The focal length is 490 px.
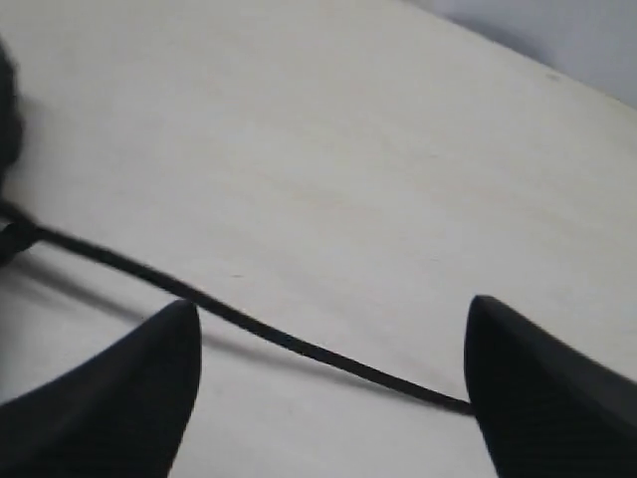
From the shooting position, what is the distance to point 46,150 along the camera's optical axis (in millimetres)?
290

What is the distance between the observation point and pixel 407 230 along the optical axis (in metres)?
0.333

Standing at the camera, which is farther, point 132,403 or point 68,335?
point 68,335

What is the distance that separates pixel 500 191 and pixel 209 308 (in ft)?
0.768

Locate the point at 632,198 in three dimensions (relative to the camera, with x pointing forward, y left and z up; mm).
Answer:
(411, -261, 18)

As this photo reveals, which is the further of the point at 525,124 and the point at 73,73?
the point at 525,124

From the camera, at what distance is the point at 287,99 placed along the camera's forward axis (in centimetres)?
36.1

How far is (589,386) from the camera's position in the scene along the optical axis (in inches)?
3.00

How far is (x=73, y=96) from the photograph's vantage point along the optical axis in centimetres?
31.3

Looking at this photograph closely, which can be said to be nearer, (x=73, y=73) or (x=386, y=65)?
(x=73, y=73)

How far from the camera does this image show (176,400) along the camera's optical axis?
10.4cm

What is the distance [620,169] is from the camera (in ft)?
1.391

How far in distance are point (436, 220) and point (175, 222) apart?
0.175m

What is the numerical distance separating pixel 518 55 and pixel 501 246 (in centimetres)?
21.6

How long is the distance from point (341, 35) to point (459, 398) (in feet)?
0.963

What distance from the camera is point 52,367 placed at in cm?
23.6

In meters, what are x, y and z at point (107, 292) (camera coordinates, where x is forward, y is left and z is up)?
(0.260, 0.110, -0.038)

